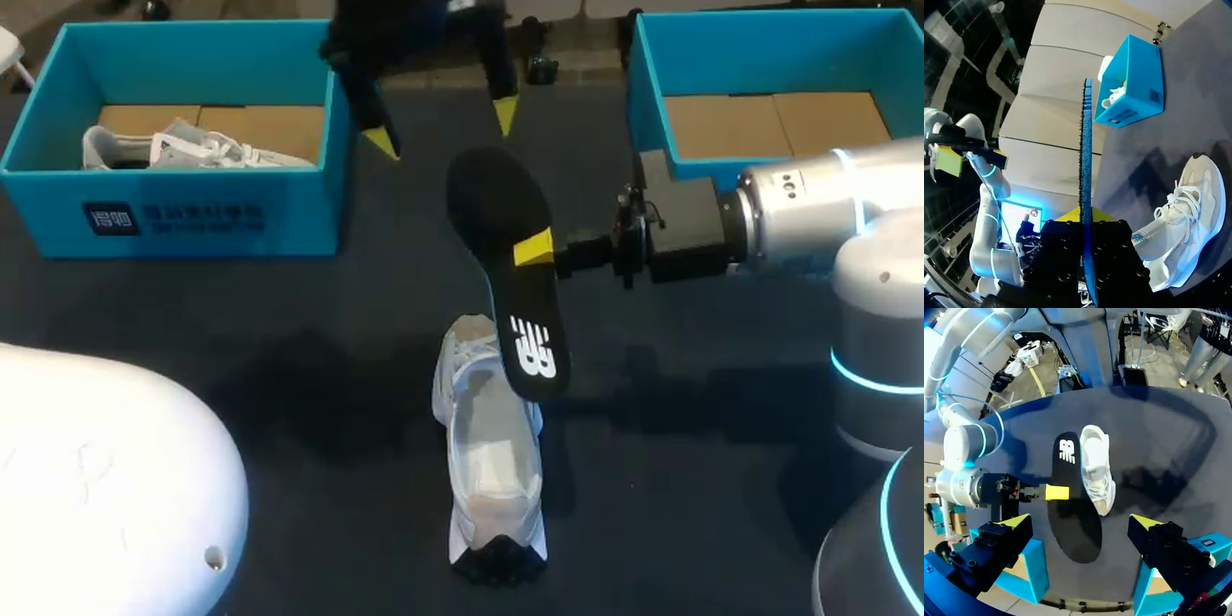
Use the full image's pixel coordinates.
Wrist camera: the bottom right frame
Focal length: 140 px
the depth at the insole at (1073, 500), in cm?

That's 22.5 centimetres.

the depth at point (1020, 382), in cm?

That's 175.2 centimetres.

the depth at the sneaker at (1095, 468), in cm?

That's 30.6 centimetres.

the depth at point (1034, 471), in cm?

That's 53.9 centimetres.

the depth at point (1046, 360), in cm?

That's 169.2 centimetres.

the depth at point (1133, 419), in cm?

That's 46.2 centimetres.

